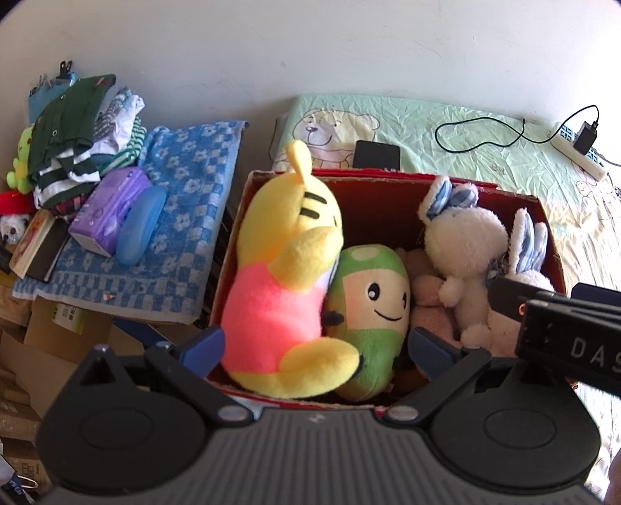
Input: From this vantage point, how far off is the yellow toy seen at 280,280? Use mm. Leave out the unit.
Output: 165
Input: Give the depth of the red box seen at 543,217 relative to the camera. Use mm. Leave out the unit.
Output: 215
Input: I want to know how far the yellow toy seen at 280,280 is from the red box seen at 543,217. Use mm. Leave out the unit.
Output: 249
